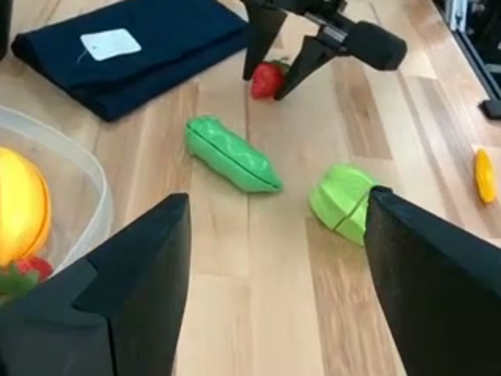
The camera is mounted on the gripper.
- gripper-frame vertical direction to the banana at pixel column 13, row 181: down
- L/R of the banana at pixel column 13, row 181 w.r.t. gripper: left
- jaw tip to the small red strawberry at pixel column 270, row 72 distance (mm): 365
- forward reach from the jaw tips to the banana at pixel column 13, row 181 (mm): 186
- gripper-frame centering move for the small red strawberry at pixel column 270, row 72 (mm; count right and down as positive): (28, 58)
